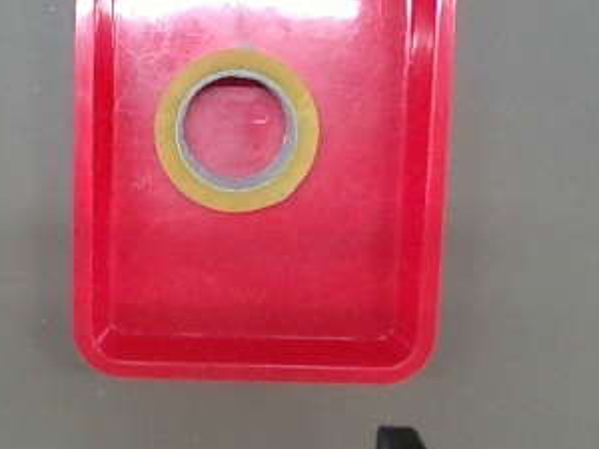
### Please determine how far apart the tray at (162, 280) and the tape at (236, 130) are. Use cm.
12.7

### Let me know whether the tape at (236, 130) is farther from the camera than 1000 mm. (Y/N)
N

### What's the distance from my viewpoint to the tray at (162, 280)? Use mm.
586

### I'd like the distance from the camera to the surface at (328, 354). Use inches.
23.4

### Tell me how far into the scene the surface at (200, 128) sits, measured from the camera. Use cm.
56.8

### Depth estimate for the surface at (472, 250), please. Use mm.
610

